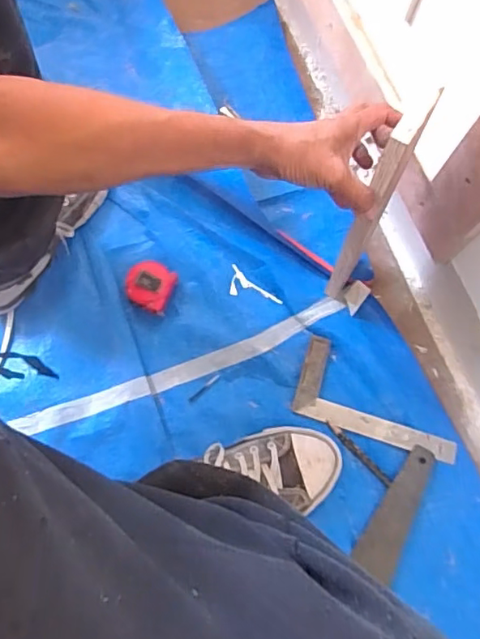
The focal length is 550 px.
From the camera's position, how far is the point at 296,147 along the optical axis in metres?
0.488

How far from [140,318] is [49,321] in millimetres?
123

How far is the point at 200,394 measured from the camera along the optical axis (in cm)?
73.2

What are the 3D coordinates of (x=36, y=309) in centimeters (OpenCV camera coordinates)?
(-28.0, -1.8, 74.1)

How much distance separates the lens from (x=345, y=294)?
0.744 m

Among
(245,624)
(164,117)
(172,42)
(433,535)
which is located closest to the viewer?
(245,624)

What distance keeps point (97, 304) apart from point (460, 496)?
510 millimetres

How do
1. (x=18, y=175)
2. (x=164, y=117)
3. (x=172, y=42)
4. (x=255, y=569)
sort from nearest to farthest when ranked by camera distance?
(x=255, y=569) → (x=18, y=175) → (x=164, y=117) → (x=172, y=42)

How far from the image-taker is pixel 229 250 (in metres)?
0.769

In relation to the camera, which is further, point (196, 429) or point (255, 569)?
point (196, 429)

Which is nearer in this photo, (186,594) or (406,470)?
(186,594)

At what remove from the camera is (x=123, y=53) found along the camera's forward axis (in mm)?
826

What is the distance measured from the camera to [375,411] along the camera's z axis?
73.1 cm

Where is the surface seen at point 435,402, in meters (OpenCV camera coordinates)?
(0.244, 0.096, 0.740)

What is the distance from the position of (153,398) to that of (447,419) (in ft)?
1.210

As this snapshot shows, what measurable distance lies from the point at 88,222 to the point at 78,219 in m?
0.017

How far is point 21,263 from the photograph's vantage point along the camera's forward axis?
0.633 meters

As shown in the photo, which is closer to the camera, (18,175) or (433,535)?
(18,175)

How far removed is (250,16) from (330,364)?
0.593m

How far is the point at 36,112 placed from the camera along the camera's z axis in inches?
14.69

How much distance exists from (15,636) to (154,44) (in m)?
0.805

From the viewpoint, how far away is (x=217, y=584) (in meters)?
0.283

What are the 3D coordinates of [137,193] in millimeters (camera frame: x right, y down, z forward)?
(-153, -190, 786)
